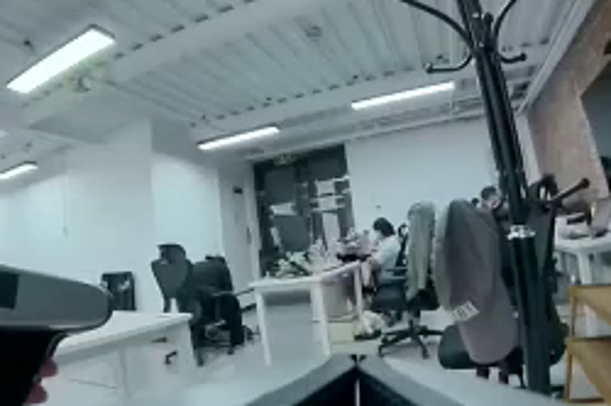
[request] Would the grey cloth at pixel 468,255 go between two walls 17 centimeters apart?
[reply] Yes.
